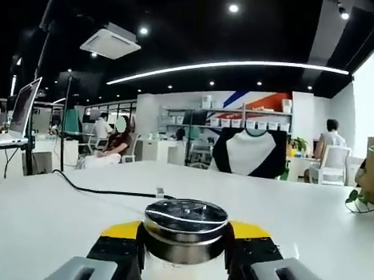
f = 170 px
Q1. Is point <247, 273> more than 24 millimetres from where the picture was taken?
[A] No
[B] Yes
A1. [B] Yes

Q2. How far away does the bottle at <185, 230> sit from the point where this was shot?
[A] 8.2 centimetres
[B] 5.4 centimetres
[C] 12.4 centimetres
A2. [A] 8.2 centimetres

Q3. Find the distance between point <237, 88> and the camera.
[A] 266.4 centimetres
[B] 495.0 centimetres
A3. [B] 495.0 centimetres

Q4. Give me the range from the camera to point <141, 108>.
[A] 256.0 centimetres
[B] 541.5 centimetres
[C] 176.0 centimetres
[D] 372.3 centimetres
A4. [B] 541.5 centimetres

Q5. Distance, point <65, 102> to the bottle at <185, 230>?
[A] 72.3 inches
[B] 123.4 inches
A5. [A] 72.3 inches

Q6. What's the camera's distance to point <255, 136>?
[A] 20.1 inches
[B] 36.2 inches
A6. [B] 36.2 inches

